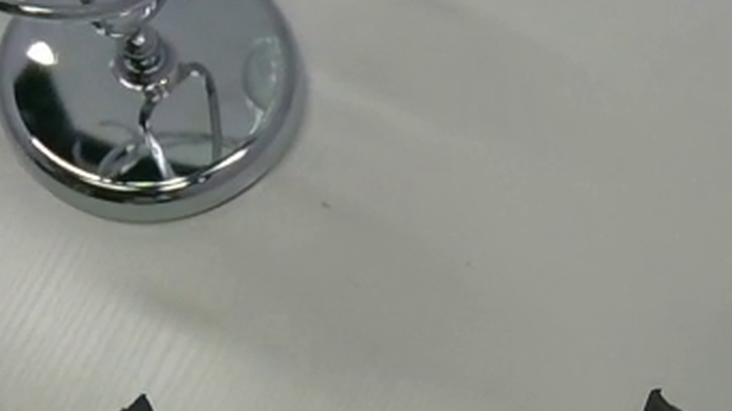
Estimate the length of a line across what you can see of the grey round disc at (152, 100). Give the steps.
True size ≈ 13.9 cm
Edges: (18, 145), (296, 52)
Size in the image = √((296 - 18)² + (145 - 52)²) = 293 px
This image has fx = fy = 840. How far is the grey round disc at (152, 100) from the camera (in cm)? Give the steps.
Distance = focal length × true size / size in the image = 840 × 13.9 / 293 = 39.8 cm
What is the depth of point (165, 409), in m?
0.38
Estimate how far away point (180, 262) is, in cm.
40.1
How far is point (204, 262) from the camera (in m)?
0.40
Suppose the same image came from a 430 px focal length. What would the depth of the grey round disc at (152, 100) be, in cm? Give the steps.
Distance = focal length × true size / size in the image = 430 × 13.9 / 293 = 20.4 cm
